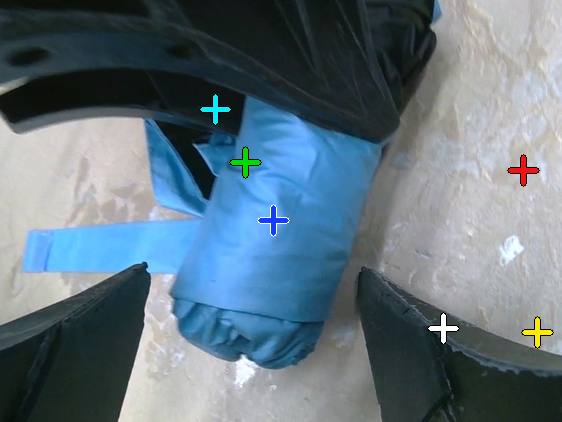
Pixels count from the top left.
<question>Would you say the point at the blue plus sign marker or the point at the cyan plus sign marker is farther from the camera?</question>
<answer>Measured from the camera, the farther of the point at the blue plus sign marker and the point at the cyan plus sign marker is the point at the cyan plus sign marker.</answer>
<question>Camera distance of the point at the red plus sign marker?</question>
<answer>The z-distance from the camera to the point at the red plus sign marker is 13.7 centimeters.</answer>
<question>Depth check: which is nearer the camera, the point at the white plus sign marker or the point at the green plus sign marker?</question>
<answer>Measured from the camera, the closer of the point at the white plus sign marker and the point at the green plus sign marker is the point at the white plus sign marker.</answer>
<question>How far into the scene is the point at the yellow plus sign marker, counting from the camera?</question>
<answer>The distance from the camera to the point at the yellow plus sign marker comes out to 12.4 centimeters.</answer>
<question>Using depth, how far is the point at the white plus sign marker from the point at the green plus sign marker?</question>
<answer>The real-world distance between the point at the white plus sign marker and the point at the green plus sign marker is approximately 7.5 centimeters.</answer>
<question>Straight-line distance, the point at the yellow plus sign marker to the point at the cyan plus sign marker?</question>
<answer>The straight-line distance between the point at the yellow plus sign marker and the point at the cyan plus sign marker is 14.0 centimeters.</answer>
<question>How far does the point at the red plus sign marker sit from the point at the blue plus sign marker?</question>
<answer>The point at the blue plus sign marker and the point at the red plus sign marker sit about 9.4 centimeters from each other.</answer>
